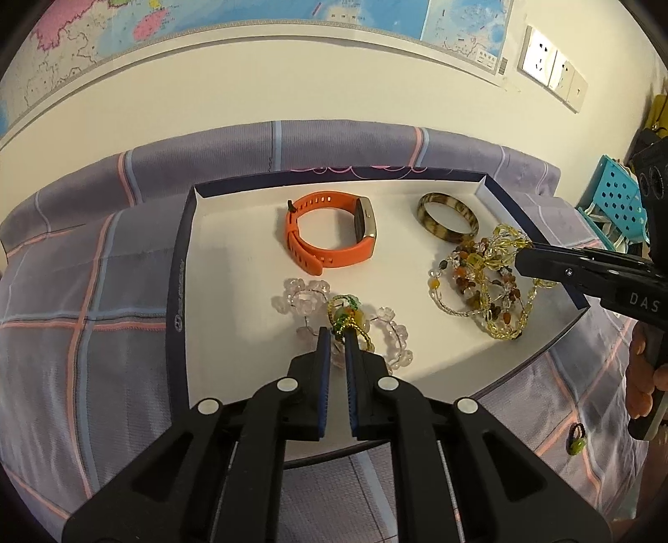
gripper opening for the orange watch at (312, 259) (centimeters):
6.1
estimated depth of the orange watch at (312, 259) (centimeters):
15.5
